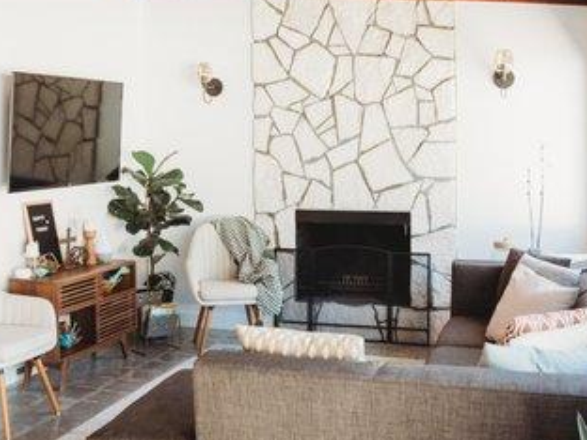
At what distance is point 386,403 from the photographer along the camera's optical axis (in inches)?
99.5

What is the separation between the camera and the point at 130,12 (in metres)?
6.14

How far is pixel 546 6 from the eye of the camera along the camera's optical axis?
18.6 ft

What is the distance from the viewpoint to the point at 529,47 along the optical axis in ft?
18.7

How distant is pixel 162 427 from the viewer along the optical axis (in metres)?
2.88

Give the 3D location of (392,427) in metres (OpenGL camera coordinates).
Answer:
(0.31, -0.66, -2.53)

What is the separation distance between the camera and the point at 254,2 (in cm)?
608

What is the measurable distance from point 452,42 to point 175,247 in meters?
2.67

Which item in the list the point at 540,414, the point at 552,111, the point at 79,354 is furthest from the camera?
the point at 552,111

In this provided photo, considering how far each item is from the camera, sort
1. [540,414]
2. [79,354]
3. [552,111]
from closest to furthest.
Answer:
[540,414], [79,354], [552,111]

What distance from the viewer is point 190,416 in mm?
2997

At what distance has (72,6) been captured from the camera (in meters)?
5.36

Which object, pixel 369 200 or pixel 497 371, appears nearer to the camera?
pixel 497 371

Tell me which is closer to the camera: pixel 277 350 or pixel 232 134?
pixel 277 350

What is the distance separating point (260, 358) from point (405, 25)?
12.5 feet

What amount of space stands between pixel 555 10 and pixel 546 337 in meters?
3.33

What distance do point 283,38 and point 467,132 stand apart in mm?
1611

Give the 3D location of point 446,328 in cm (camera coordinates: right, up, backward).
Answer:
(89, -63, -459)

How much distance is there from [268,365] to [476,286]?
8.72ft

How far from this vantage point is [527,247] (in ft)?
19.1

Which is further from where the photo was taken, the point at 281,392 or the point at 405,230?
the point at 405,230

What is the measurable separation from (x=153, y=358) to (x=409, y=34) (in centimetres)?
304

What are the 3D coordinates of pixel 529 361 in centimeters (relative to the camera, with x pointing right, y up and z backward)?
(82, -49, -277)
